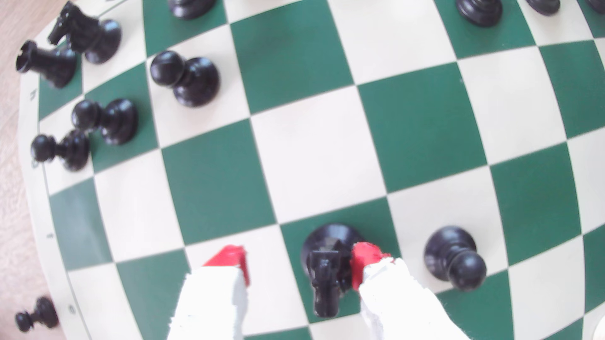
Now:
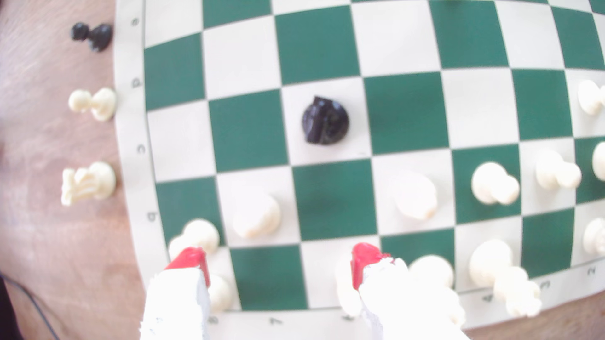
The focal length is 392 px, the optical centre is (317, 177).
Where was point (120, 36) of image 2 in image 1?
[64, 322]
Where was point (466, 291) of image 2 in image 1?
out of view
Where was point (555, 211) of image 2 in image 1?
out of view
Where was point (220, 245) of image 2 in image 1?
out of view
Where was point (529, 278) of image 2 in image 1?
out of view
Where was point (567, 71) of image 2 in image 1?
[586, 316]
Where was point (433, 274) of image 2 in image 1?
out of view
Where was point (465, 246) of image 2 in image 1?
out of view
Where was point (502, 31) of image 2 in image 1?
[513, 313]
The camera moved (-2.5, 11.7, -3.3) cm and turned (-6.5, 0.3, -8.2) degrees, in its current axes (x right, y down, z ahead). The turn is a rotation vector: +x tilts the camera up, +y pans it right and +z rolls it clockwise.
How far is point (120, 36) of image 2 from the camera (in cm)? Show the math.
Match in image 1: (64, 322)
Lens distortion: too large to triangulate
Depth by eye ≈ 17.8 cm
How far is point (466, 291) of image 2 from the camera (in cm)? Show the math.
Match in image 1: out of view, so can't triangulate
Depth by eye ≈ 17.3 cm
